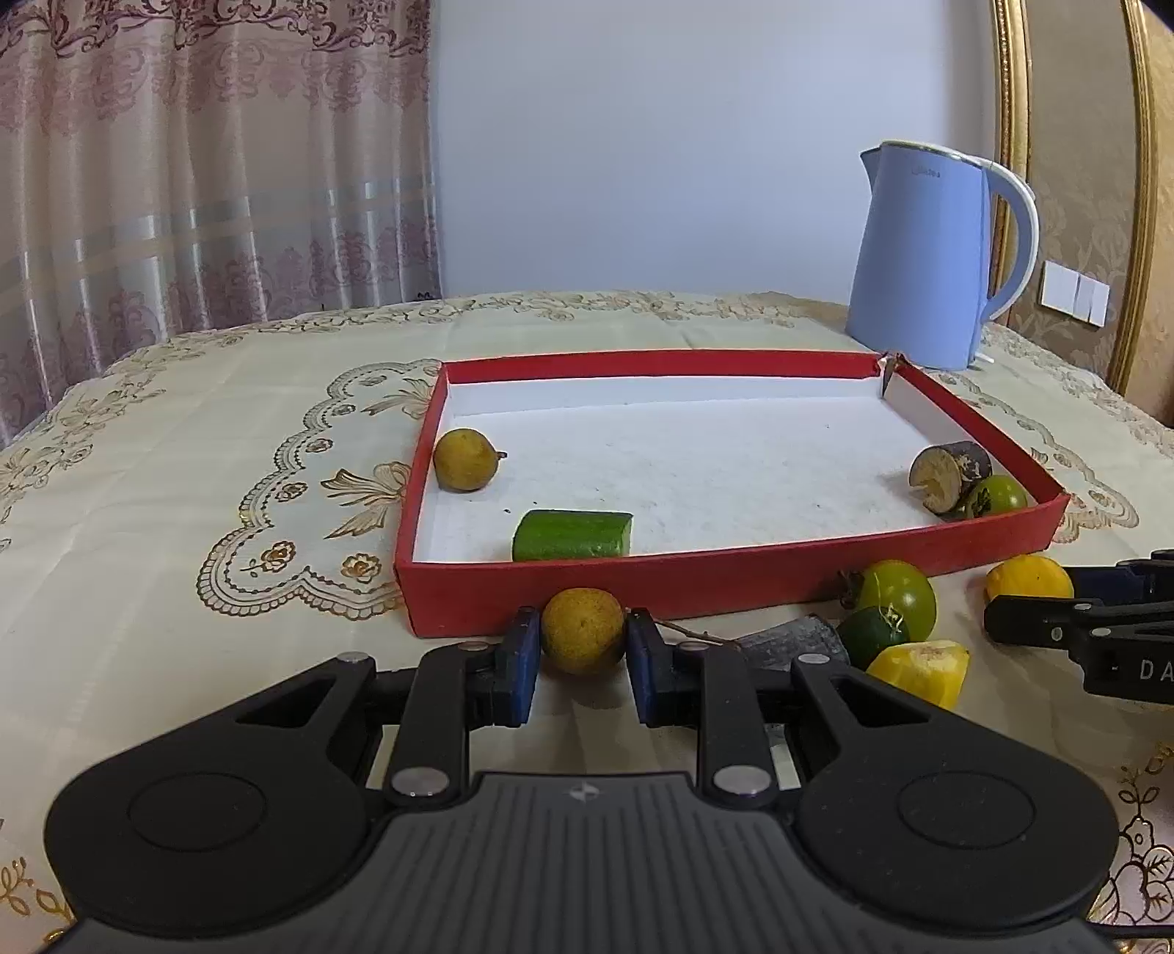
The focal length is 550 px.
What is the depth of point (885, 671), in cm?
11.9
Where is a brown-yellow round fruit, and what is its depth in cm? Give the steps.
Pixel: (580, 621)
Endpoints: (582, 588), (582, 674)
Span in the image = 674 − 588 = 86 px
Physical span ≈ 2.3 cm
Distance = focal length × physical span / span in the image = 550 × 2.3 / 86 = 14.7 cm
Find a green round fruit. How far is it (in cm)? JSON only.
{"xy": [996, 494], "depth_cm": 20.9}
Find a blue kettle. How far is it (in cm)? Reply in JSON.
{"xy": [923, 303], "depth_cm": 45.4}
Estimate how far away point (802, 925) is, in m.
0.037
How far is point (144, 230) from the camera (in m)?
0.569
